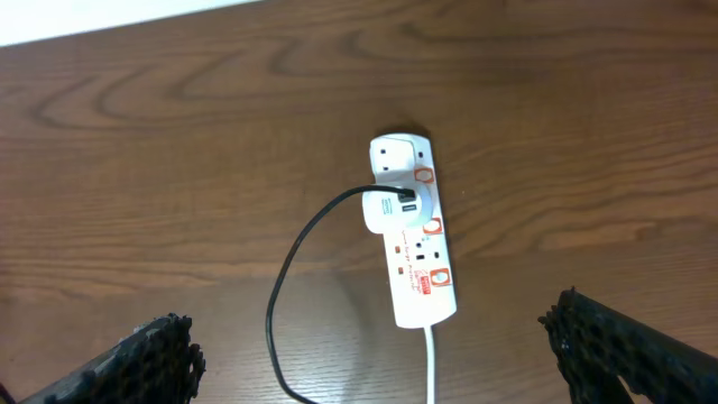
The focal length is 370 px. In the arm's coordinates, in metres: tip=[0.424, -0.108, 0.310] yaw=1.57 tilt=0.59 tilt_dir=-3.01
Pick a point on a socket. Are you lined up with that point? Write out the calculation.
Socket: at (414, 242)
Spot straight below the gripper: (382, 275)
Offset right in the picture ≈ 0.034 m
Offset up in the picture ≈ 0.036 m
Picture right, in the arm's axes = (cos(yaw), sin(yaw)) = (cos(1.57), sin(1.57)) = (0.001, 1.000)
Picture up, in the arm's axes = (-sin(yaw), cos(yaw)) = (-1.000, 0.001)
Move = offset right · picture right + offset up · picture up = 0.034 · (0.001, 1.000) + 0.036 · (-1.000, 0.001) = (-0.036, 0.034) m
New position = tip + move = (0.424, -0.108) + (-0.036, 0.034) = (0.388, -0.074) m
Length of the move = √((-0.036)² + 0.034²) = 0.050 m
Lined up (within 0.02 m)? 0.050 ≥ 0.02, so no
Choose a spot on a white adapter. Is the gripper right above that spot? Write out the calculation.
White adapter: at (392, 211)
Spot straight below the gripper: (382, 275)
Offset right in the picture ≈ 0.011 m
Offset up in the picture ≈ 0.065 m
Picture right, in the arm's axes = (cos(yaw), sin(yaw)) = (cos(1.57), sin(1.57)) = (0.001, 1.000)
Picture up, in the arm's axes = (-sin(yaw), cos(yaw)) = (-1.000, 0.001)
Move = offset right · picture right + offset up · picture up = 0.011 · (0.001, 1.000) + 0.065 · (-1.000, 0.001) = (-0.065, 0.011) m
New position = tip + move = (0.424, -0.108) + (-0.065, 0.011) = (0.359, -0.097) m
Length of the move = √((-0.065)² + 0.011²) = 0.066 m
Lined up (within 0.02 m)? 0.066 ≥ 0.02, so no
